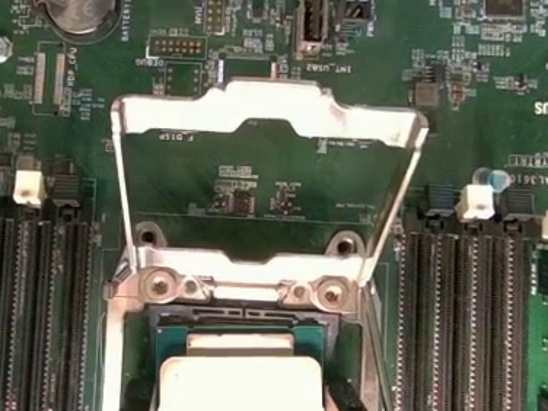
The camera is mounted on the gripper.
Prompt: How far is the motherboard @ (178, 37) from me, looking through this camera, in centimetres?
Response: 16.2 cm

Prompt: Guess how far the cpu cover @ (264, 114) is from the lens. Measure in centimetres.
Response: 11.1 cm

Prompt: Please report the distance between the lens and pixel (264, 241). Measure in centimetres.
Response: 16.4 cm

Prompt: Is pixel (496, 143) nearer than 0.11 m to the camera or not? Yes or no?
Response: No

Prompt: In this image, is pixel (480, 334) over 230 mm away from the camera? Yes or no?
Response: No

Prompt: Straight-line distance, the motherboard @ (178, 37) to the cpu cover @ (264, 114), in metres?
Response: 0.065 m

